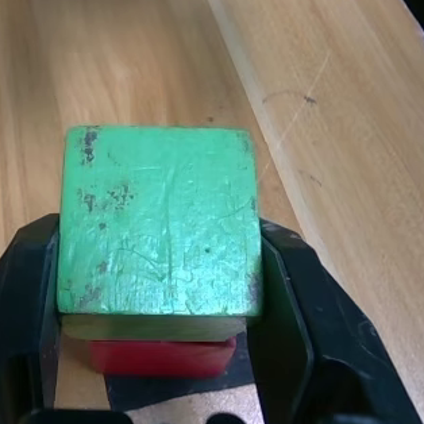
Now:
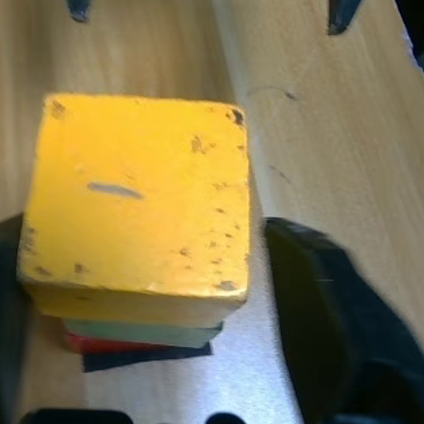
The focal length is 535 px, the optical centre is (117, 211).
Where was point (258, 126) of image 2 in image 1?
[279, 131]
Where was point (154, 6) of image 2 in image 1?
[155, 25]
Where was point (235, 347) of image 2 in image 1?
hidden
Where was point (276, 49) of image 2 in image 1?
[287, 55]
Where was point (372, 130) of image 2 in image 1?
[403, 125]
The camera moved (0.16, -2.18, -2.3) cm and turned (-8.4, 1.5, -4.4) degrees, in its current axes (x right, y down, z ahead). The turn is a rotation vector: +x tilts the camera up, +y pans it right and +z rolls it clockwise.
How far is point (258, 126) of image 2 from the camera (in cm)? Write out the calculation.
Same point in image 1: (279, 131)
Lens distortion: small
Corrected for the turn = (279, 131) rotated by (8.4, -1.5, 4.4) degrees = (278, 62)
Disparity in y = 62 - 126 = -64 px
Pixels from centre = 62 - 211 = -149 px
Depth = (focal length * move down - pixels from centre * move ahead) / disparity = (535 * (-2.18) - (-149) * (-2.3)) / (-64) = (-1166.3 - 342.7) / (-64) = -1509 / (-64) = 23.6 cm
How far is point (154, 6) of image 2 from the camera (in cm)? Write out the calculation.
Same point in image 1: (155, 25)
Lens distortion: small
Corrected for the turn = (155, 25) rotated by (8.4, -1.5, 4.4) degrees = (161, -65)
Disparity in y = -65 - 6 = -71 px
Pixels from centre = -65 - 211 = -276 px
Depth = (focal length * move down - pixels from centre * move ahead) / disparity = (535 * (-2.18) - (-276) * (-2.3)) / (-71) = (-1166.3 - 634.8) / (-71) = -1801.1 / (-71) = 25.4 cm
